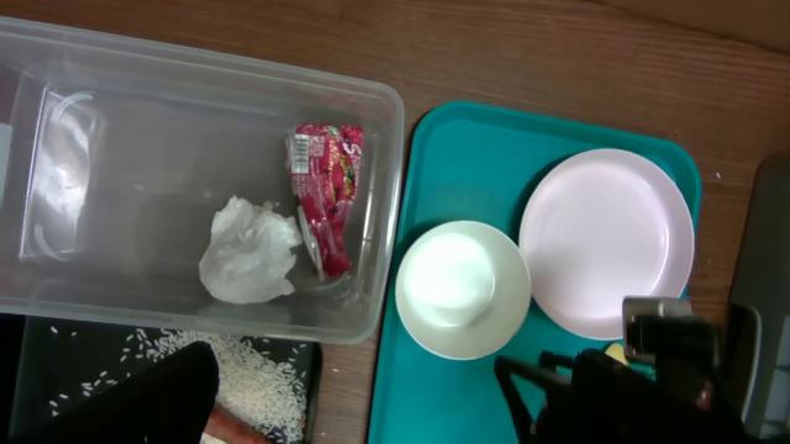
Projected onto the approach axis, the distance from the fingertips to the red snack wrapper comes to twenty-seven centimetres.
For a straight-on approach to the black tray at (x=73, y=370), shift the end effector twenty-nine centimetres to the left and twenty centimetres down.
The horizontal offset in the image from the tool tip to the crumpled white napkin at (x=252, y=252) is eleven centimetres to the left.
In the gripper's forward direction, the gap from the tips to the black tray measures nineteen centimetres.
Relative to the end effector, the red snack wrapper falls on the left.
The round pale plate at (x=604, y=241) lies roughly thirty-eight centimetres from the fingertips.
